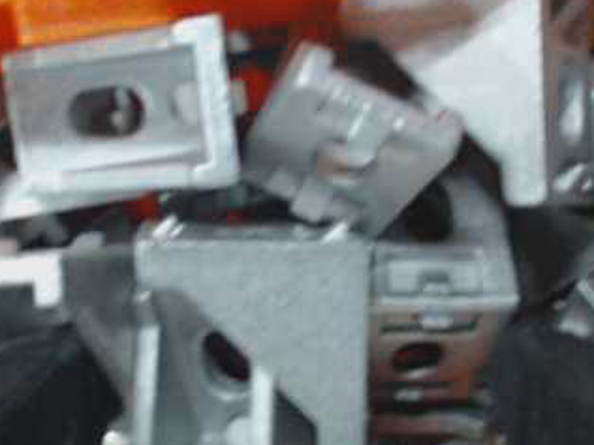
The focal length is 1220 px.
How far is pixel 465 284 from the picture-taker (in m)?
0.149

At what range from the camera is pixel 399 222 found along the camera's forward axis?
0.160m

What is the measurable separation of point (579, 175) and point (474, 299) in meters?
0.027

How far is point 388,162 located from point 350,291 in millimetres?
19

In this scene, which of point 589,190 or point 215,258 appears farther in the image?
point 589,190

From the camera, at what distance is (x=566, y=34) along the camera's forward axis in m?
0.161

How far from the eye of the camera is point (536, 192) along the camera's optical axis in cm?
15.8

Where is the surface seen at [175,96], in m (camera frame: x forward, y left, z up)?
(0.156, 0.015, 0.016)

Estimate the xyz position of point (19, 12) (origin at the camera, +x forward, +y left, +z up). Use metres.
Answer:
(0.149, 0.033, 0.025)

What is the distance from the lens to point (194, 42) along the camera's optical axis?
0.502ft

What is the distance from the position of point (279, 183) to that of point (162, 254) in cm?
2.2

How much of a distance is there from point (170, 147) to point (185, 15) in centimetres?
1.7

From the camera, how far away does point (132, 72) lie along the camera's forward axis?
156mm

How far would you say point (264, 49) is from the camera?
16.4 centimetres

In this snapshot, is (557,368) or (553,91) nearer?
(557,368)

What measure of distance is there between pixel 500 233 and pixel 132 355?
0.049 meters

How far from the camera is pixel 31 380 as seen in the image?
12.5 cm

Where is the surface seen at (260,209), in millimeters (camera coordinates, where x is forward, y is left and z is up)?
(162, 5, 2)

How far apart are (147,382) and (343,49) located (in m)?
0.050

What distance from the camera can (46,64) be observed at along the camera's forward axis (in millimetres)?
158

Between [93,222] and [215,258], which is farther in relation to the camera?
[93,222]
